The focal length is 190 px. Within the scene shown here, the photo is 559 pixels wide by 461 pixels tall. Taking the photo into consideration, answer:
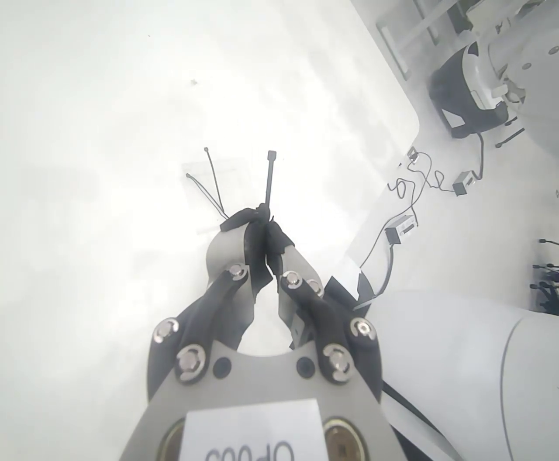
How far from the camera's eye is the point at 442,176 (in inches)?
69.91

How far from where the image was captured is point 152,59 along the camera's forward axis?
291 mm

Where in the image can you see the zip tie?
[270, 179]

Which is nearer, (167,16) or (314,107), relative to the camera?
(167,16)

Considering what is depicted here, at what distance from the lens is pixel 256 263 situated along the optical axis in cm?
11.4

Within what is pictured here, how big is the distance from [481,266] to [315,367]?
288.4 centimetres

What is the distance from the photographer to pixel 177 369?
5.8cm

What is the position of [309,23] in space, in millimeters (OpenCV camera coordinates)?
(88, -439, 415)

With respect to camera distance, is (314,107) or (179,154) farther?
(314,107)

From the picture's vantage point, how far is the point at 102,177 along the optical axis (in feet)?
0.843

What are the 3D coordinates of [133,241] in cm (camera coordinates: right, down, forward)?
(-18.4, 1.7, 26.6)

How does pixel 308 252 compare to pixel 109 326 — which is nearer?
pixel 109 326

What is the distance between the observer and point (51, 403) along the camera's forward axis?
0.223 m

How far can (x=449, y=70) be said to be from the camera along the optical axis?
164.5cm

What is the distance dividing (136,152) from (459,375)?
1.695ft

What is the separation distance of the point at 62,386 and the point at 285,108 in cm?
52.4

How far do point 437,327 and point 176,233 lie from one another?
416mm

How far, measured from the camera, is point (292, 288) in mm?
89
